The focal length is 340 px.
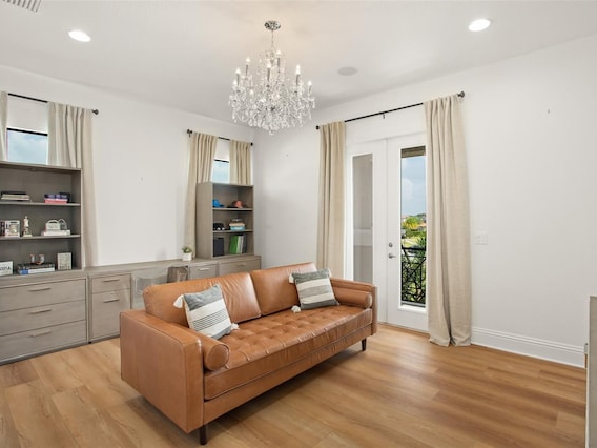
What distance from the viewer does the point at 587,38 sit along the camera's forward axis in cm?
292

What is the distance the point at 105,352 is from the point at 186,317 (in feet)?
5.37

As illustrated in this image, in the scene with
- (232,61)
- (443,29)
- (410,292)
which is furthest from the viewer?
(410,292)

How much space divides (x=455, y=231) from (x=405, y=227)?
678mm

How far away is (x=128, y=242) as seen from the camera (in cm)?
460

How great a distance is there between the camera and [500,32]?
2847 millimetres

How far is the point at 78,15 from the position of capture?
2746 millimetres

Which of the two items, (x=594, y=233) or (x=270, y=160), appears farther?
(x=270, y=160)

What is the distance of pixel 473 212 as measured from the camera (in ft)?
11.7

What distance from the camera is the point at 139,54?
337 centimetres

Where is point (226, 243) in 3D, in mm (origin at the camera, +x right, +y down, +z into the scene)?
(-1195, 327, 5665)

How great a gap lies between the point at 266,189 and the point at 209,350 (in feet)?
13.2

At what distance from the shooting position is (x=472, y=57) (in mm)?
3314

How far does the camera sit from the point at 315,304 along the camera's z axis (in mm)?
3468

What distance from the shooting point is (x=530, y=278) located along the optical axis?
3219 mm

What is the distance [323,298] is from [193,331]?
154cm

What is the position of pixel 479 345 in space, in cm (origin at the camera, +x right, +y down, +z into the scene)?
(194, 130, 350)

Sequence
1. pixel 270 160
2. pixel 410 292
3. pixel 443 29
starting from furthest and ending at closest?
pixel 270 160 > pixel 410 292 > pixel 443 29

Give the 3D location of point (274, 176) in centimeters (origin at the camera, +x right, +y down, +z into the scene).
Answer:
(-39, -81, 567)

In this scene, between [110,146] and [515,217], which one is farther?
[110,146]

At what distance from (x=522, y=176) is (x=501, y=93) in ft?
2.95

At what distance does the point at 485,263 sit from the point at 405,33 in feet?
7.94

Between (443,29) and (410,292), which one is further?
(410,292)
